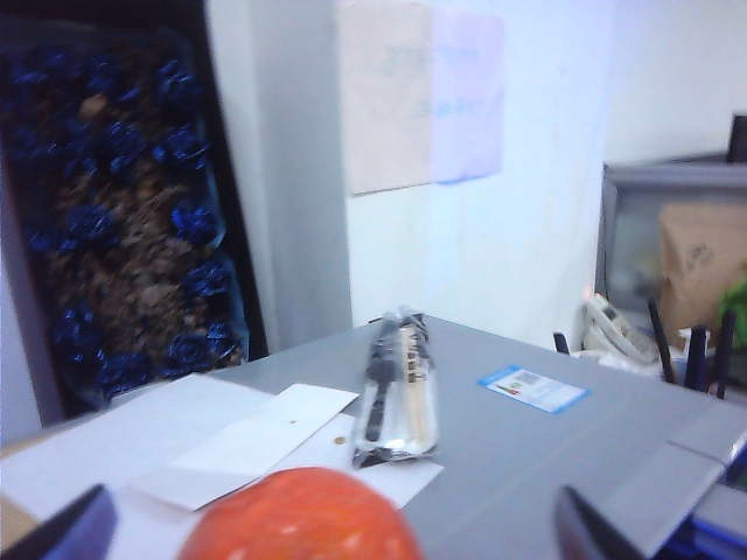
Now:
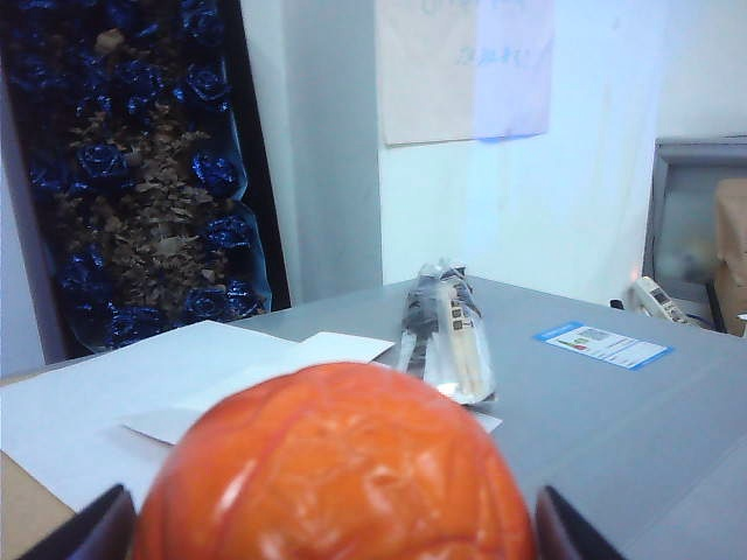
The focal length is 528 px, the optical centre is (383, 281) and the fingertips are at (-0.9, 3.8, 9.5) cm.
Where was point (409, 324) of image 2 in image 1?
[371, 375]
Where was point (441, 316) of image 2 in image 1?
[399, 369]
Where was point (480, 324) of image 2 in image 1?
[432, 375]
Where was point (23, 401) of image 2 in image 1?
[38, 465]
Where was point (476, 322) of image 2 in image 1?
[428, 373]
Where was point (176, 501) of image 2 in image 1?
out of view
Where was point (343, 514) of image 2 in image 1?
out of view
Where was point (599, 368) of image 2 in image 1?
[526, 413]
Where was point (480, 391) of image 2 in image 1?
[426, 443]
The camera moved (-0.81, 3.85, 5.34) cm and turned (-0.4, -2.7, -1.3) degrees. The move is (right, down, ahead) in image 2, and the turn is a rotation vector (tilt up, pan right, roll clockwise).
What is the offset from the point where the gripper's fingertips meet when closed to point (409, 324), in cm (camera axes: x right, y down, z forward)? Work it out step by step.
In image 1: (371, 375)
Lens distortion: small
Without the rotation = (371, 375) rotated by (0.4, 2.7, 1.3) degrees = (394, 371)
Parallax in y = 371 - 324 = 47 px
Pixels from centre = 371 - 281 = 90 px
Depth = (focal length * move down - pixels from centre * move ahead) / parallax = (528 * 3.85 - 90 * 5.34) / 47 = (2032.8 - 480.6) / 47 = 1552.2 / 47 = 33.0 cm
Right of the camera = (x - centre x) * depth / focal length = (409 - 383) * 33.0 / 528 = 1.6 cm
Down from the camera = (y - centre y) * depth / focal length = (324 - 281) * 33.0 / 528 = 2.7 cm
From the fingertips = (right, down, depth) - fingertips = (1.6, 2.7, 33.0) - (-0.9, 3.8, 9.5) = (2.5, -1.1, 23.5) cm
Between the fingers? no
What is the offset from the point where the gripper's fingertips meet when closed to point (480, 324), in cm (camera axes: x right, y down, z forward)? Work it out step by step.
In image 1: (432, 375)
Lens distortion: small
Without the rotation = (432, 375) rotated by (0.4, 2.7, 1.3) degrees = (455, 373)
Parallax in y = 373 - 324 = 49 px
Pixels from centre = 373 - 281 = 92 px
Depth = (focal length * move down - pixels from centre * move ahead) / parallax = (528 * 3.85 - 92 * 5.34) / 49 = (2032.8 - 491.28) / 49 = 1541.52 / 49 = 31.5 cm
Right of the camera = (x - centre x) * depth / focal length = (480 - 383) * 31.5 / 528 = 5.8 cm
Down from the camera = (y - centre y) * depth / focal length = (324 - 281) * 31.5 / 528 = 2.6 cm
From the fingertips = (right, down, depth) - fingertips = (5.8, 2.6, 31.5) - (-0.9, 3.8, 9.5) = (6.7, -1.2, 22.0) cm
Between the fingers? no
